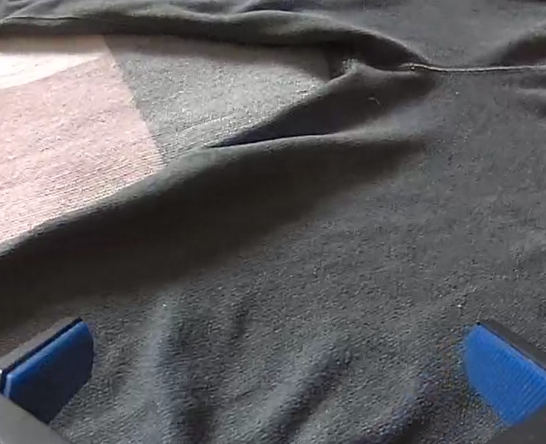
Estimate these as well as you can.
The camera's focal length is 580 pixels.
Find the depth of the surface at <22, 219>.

Around 20.5 centimetres.

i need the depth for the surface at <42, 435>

Around 7.3 centimetres.

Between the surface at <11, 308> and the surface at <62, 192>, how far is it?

Around 5.7 centimetres.

